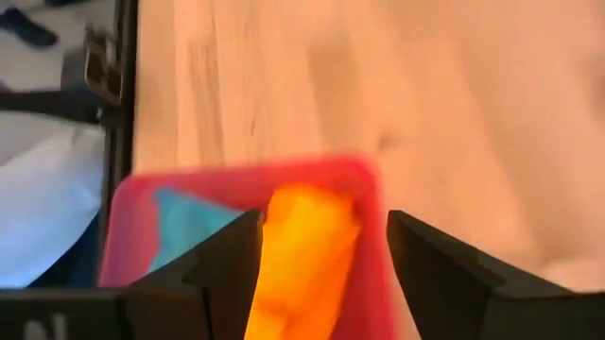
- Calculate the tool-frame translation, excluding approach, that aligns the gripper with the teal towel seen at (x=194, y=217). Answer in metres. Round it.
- left by 0.09 m / down by 0.05 m
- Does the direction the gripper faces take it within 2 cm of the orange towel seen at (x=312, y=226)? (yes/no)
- no
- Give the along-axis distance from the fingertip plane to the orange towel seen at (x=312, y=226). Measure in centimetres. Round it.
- roughly 8 cm
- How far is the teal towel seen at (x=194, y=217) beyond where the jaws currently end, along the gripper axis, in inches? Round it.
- roughly 4 in
